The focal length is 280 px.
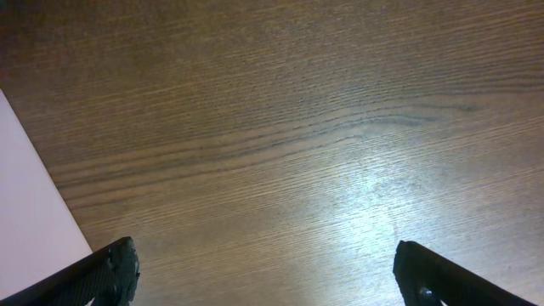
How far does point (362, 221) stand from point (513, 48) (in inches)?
7.12

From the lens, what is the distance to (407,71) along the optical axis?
0.678 feet

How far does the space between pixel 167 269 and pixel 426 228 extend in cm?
23.9

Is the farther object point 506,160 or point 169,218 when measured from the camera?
point 506,160

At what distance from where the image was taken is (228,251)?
0.238 m

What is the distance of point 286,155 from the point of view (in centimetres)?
21.6

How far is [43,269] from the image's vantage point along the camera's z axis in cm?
17.3

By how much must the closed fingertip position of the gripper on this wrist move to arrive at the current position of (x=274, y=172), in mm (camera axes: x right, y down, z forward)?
(4, -18, 125)

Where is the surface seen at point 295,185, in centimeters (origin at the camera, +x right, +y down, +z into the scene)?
(2.1, 2.8, 22.6)

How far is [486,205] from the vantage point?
26.0 centimetres

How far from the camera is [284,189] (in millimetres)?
225

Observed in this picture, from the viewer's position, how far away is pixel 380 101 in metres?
0.211

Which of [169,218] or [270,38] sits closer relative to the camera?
[270,38]

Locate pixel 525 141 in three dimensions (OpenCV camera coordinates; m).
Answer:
(0.227, -0.009, 0.242)

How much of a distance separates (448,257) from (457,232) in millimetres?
31

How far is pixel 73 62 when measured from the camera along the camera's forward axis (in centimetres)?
17.5

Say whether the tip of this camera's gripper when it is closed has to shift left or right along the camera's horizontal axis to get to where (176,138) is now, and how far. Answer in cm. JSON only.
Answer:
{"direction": "left", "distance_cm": 6.7}

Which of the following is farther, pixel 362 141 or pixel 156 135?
pixel 362 141

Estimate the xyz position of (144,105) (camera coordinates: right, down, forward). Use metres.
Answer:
(-0.086, -0.032, 0.190)

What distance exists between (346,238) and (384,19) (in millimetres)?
182

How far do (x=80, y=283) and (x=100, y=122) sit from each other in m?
0.152

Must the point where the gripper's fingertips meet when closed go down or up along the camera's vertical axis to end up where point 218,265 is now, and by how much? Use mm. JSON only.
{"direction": "down", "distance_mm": 65}

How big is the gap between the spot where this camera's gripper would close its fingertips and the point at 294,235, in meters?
0.153

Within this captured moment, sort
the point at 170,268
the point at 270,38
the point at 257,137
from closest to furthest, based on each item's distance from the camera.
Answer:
the point at 270,38
the point at 257,137
the point at 170,268

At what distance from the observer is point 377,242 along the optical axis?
0.257 m

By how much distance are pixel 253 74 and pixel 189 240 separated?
5.70 inches

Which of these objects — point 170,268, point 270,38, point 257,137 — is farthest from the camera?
point 170,268
